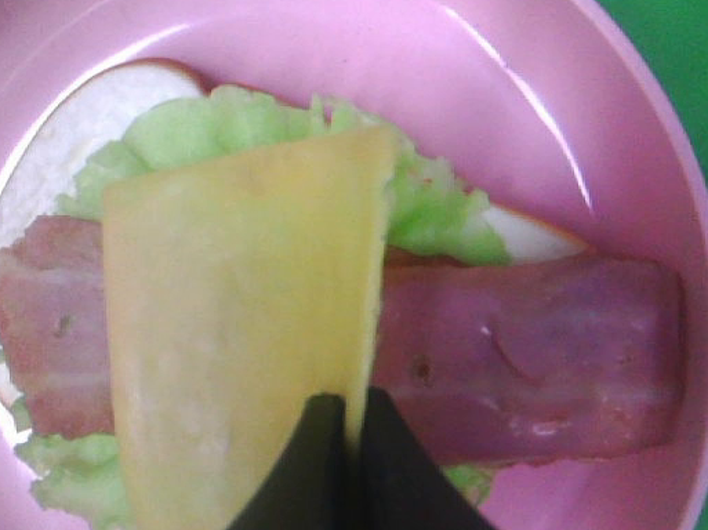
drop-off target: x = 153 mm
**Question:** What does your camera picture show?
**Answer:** It shows a dark gripper at a slice of cheese over bacon, lettuce and bread on a pink plate.

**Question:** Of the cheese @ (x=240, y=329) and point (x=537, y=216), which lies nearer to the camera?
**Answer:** the cheese @ (x=240, y=329)

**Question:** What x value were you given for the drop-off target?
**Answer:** The drop-off target's x value is 153 mm.

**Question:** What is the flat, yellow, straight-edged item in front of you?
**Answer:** It is a slice of cheese.

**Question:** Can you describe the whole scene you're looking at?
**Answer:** A sandwich is being put together on a round pink plate, with bread, green lettuce, a strip of bacon and a slice of yellow cheese. Dark gripper fingers reach in from the bottom edge at the cheese. A green surface shows in the corner beyond the plate.

